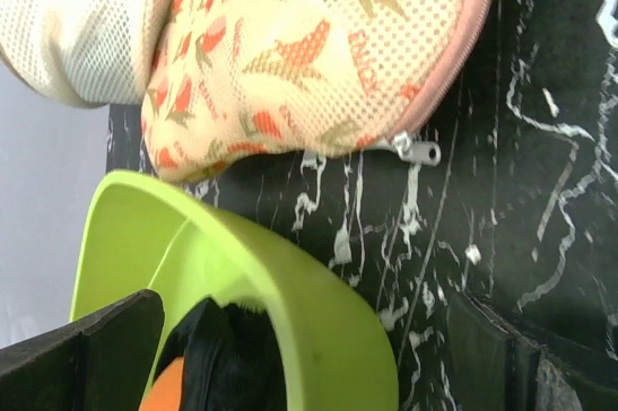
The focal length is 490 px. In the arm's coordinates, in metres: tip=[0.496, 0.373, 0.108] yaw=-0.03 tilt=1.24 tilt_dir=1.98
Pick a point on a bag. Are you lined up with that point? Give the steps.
Bag: at (311, 55)
Spot straight below the gripper: (466, 303)
Error right in the image ≈ -0.017 m
Error up in the image ≈ 0.094 m
Image right, in the arm's axes = (cos(yaw), sin(yaw)) = (cos(-0.03), sin(-0.03)) = (1.000, -0.030)
Image up, in the arm's axes = (-sin(yaw), cos(yaw)) = (0.030, 1.000)
Move = error right · image right + error up · image up = -0.017 · (1.000, -0.030) + 0.094 · (0.030, 1.000) = (-0.014, 0.095) m
Target = tip + move = (0.496, 0.373) + (-0.014, 0.095) = (0.482, 0.468) m
Distance to move = √((-0.014)² + 0.095²) = 0.096 m
Lined up (within 0.02 m)? 0.096 ≥ 0.02, so no
